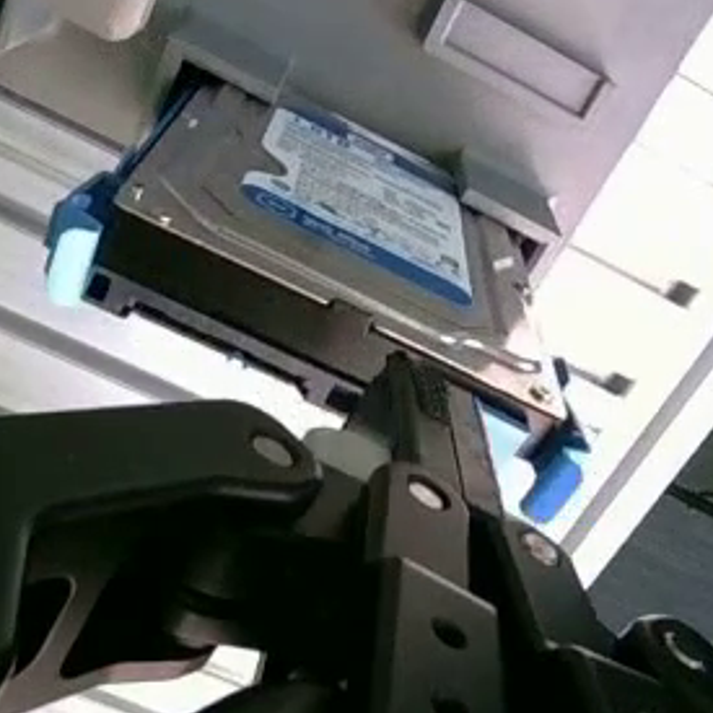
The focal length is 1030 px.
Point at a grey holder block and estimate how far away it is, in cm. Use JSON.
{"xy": [465, 35], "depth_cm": 30.3}
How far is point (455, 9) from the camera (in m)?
0.296
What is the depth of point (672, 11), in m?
0.302
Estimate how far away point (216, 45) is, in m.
0.293
